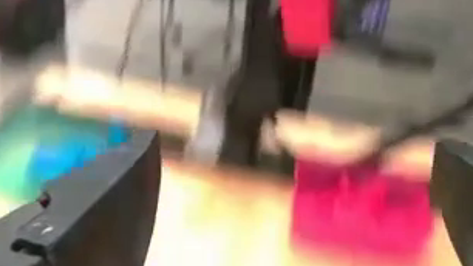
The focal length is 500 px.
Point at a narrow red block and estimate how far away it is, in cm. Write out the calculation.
Position in the image: (360, 208)
Edge pixels: (294, 198), (433, 219)
Span in pixels = √((433 - 294)² + (219 - 198)²) = 141 px
True span ≈ 18.7 cm
Depth = focal length · true span / span in pixels = 500 · 18.7 / 141 = 66.3 cm
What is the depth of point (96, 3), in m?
3.49
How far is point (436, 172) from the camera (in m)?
0.11
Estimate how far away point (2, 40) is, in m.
2.63
